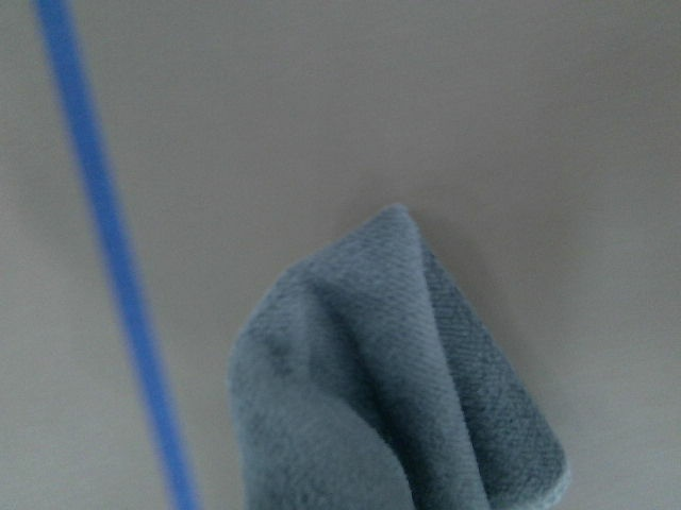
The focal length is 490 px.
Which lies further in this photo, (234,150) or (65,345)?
(65,345)

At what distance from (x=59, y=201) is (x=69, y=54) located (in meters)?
0.046

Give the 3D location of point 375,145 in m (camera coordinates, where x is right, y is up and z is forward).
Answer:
(0.010, 0.032, 0.147)

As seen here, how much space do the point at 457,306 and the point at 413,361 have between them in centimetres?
2.3

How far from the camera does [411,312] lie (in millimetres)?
146

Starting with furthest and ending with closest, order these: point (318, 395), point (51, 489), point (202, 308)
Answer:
point (51, 489), point (202, 308), point (318, 395)

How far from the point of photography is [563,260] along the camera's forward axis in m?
0.153

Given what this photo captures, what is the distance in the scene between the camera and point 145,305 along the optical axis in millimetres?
168

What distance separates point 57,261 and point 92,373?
0.141ft

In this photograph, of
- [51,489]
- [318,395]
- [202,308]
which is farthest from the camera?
[51,489]

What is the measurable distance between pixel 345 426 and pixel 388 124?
0.291ft

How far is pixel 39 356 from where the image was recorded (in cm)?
17.7

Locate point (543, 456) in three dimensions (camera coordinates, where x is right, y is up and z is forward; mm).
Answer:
(65, -66, 160)

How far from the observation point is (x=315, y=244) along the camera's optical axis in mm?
154

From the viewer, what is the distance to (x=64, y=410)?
0.184 m

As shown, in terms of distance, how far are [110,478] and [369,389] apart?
4.57 inches

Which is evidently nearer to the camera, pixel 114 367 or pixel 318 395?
pixel 318 395

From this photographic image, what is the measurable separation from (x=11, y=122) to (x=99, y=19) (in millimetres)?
44

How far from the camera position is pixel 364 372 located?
0.151 m

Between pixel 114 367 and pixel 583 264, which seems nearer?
pixel 583 264

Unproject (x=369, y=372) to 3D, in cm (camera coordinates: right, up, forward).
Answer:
(0.9, -3.6, 15.0)

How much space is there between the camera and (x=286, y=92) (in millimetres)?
146

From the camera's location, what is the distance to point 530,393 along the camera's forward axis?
0.531 feet
